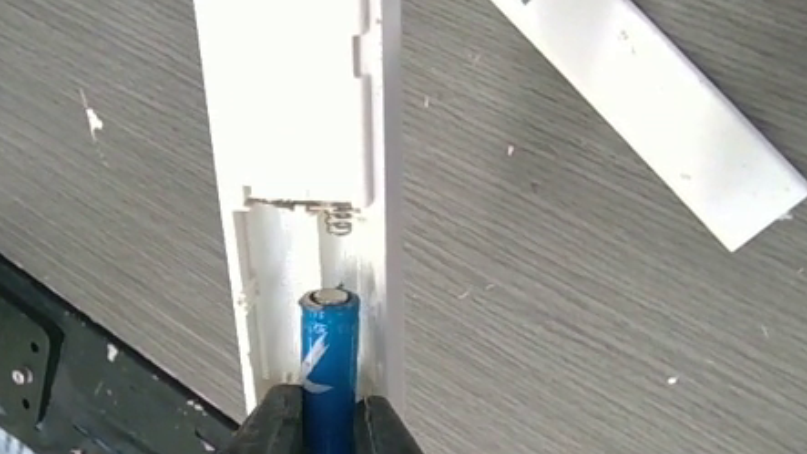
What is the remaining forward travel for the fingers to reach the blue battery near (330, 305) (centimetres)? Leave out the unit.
0.5
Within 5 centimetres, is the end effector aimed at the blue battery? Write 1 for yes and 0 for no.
1
